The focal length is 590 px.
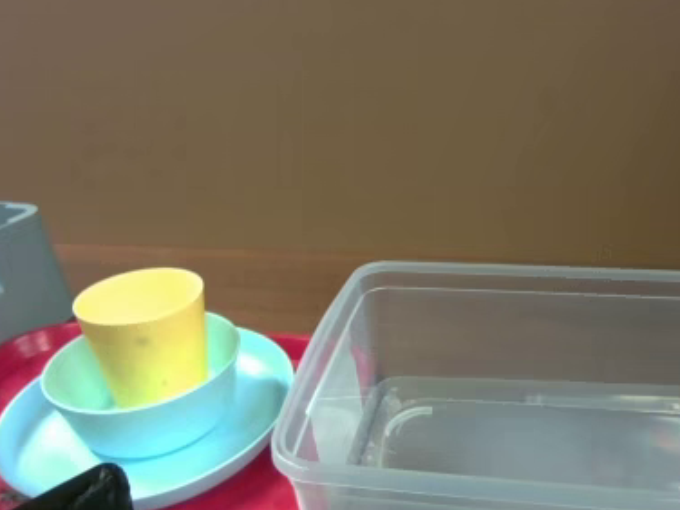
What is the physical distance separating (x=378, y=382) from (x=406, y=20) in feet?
1.062

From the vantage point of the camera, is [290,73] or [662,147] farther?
[290,73]

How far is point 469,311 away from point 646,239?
0.296 m

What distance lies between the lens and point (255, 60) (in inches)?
22.84

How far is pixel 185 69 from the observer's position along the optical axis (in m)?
0.603

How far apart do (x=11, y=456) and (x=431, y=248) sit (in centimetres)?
39.9

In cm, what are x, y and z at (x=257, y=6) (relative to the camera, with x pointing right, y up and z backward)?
(-7.3, 22.8, -55.9)

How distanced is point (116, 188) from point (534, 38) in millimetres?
466

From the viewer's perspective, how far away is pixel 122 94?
0.634 metres

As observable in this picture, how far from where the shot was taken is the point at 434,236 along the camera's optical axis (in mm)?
604

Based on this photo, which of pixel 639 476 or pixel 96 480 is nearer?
pixel 96 480

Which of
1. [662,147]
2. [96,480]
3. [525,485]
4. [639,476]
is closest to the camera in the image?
[96,480]

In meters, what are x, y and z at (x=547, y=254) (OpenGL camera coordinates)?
(0.212, 0.001, -0.580)

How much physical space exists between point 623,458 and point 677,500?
166mm

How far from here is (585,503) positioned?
0.188m

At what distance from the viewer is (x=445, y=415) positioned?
0.384 metres

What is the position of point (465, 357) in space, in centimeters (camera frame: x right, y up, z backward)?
(8.4, -6.8, -38.4)

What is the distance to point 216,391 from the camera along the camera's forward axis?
0.359 metres

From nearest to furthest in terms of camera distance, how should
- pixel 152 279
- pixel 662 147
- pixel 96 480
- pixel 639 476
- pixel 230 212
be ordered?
pixel 96 480, pixel 639 476, pixel 152 279, pixel 662 147, pixel 230 212

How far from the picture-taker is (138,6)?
0.591 metres

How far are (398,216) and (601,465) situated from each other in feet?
1.106

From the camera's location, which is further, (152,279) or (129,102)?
(129,102)

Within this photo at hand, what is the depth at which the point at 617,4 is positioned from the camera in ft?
1.557
